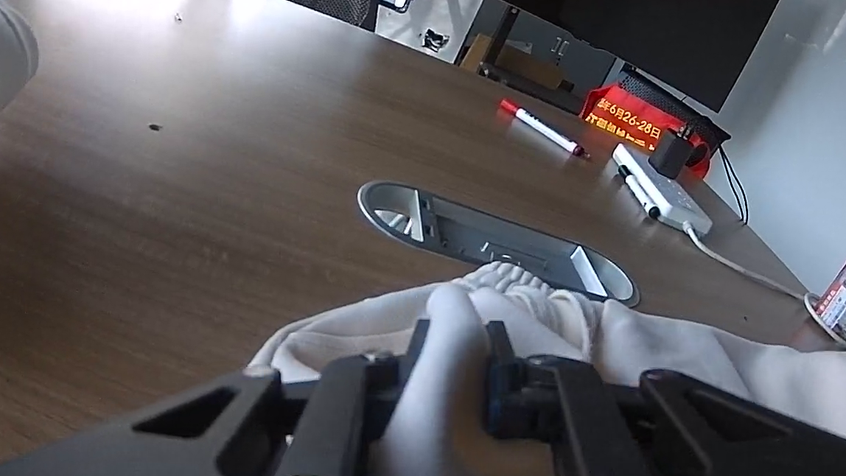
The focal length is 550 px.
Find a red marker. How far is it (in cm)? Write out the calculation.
Position in the image: (511, 107)
Edges: (501, 101), (584, 154)
Apparent size = √((584 − 501)² + (154 − 101)²) = 98 px
Real size ≈ 16.1 cm
Distance from the camera = focal length × real size / apparent size = 550 × 16.1 / 98 = 90.4 cm
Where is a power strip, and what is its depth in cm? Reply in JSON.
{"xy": [679, 210], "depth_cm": 72.5}
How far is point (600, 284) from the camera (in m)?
0.482
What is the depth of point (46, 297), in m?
0.204
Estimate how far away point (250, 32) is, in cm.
68.1
